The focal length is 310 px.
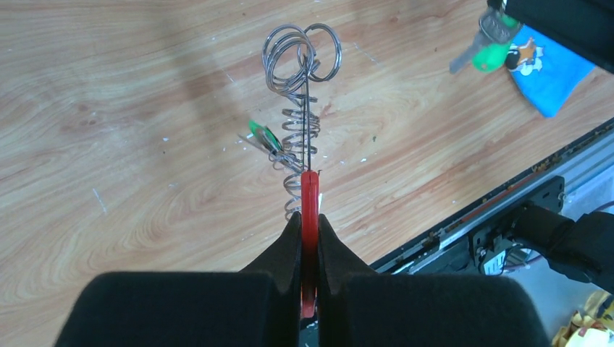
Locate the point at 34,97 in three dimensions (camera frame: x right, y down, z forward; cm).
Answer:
(-19.0, -5.4, 21.0)

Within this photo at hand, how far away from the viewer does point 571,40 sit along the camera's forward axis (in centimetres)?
17.5

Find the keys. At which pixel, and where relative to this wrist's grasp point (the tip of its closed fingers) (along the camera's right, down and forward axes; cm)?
(489,54), offset (12.4, -10.4, 6.7)

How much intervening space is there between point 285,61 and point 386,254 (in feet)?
0.861

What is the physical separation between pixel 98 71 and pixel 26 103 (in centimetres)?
5.0

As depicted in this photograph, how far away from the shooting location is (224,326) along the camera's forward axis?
0.031m

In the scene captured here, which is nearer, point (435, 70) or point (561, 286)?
point (435, 70)

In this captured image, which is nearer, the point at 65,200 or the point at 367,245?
the point at 65,200

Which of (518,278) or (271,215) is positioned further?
(518,278)

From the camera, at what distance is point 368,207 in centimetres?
36.0

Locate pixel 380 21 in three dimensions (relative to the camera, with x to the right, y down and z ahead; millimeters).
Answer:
(64, -147, 293)

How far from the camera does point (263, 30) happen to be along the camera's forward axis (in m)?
0.255

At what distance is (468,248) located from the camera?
1.517 ft

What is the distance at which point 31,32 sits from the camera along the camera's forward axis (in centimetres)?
19.9

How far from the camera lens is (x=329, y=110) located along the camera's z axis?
0.302 metres

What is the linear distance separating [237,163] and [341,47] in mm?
142

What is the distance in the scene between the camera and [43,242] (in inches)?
9.41

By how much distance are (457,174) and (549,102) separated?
0.481ft
